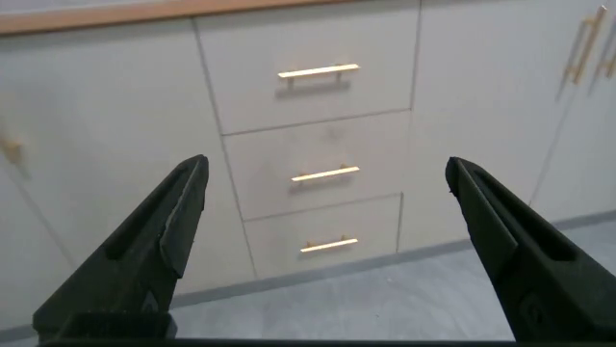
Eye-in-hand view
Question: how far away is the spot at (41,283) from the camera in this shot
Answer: Around 74.0 cm

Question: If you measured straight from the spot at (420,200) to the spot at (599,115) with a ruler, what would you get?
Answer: Around 51.5 cm

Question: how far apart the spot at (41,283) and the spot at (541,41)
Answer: Around 126.6 cm

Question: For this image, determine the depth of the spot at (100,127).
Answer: Around 57.3 cm

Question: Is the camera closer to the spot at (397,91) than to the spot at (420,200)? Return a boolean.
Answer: True

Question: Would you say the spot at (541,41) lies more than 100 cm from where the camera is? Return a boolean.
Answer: False

